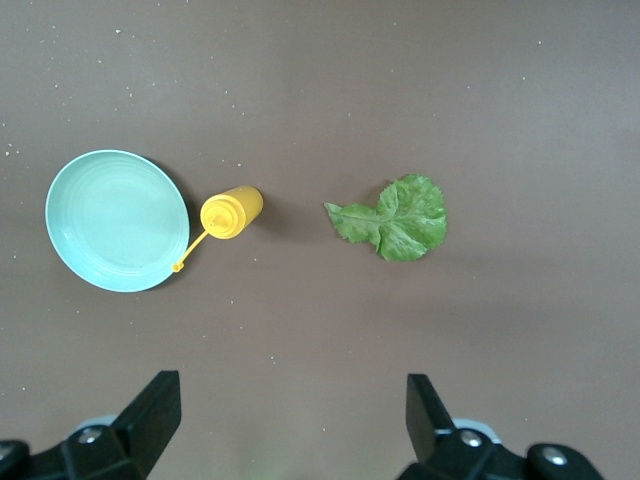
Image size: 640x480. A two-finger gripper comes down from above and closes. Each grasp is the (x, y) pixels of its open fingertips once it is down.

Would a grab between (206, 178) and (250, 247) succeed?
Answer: Yes

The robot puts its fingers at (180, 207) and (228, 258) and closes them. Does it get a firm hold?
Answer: No

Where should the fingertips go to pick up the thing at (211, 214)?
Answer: [[210, 187], [245, 239]]

